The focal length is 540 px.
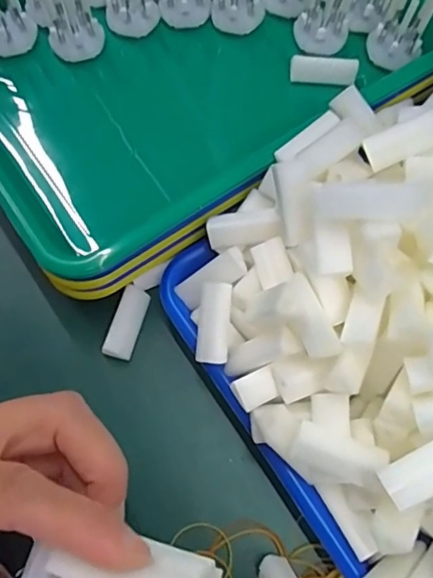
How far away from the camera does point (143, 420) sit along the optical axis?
34.0 cm

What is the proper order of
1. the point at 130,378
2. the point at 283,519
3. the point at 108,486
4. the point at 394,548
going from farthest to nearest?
the point at 130,378
the point at 283,519
the point at 394,548
the point at 108,486

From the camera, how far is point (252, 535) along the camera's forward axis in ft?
0.987

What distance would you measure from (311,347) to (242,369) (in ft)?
0.151

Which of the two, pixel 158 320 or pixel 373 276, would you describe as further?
pixel 158 320

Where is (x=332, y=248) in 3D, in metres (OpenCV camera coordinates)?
(0.057, -0.020, 0.264)

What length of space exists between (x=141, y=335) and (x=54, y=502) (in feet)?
0.627

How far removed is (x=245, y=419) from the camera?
29.6 cm

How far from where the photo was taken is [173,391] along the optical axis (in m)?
0.339

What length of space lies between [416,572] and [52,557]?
191 mm

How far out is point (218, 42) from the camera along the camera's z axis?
40.9 cm

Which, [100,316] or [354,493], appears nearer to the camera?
[354,493]

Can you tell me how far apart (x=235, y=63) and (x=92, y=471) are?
339 millimetres

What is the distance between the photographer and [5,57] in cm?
38.7

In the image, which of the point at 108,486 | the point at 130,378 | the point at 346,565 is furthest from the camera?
the point at 130,378

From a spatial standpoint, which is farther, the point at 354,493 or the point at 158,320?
the point at 158,320

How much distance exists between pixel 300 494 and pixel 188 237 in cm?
16.5

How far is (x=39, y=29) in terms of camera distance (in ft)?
1.289

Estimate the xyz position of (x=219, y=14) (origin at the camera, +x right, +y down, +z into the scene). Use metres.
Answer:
(0.002, -0.200, 0.397)

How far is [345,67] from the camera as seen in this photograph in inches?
14.78

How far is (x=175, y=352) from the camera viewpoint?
1.126ft

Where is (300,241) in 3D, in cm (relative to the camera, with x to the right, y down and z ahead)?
(4.4, -2.5, 28.7)

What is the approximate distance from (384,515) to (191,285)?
0.162 m
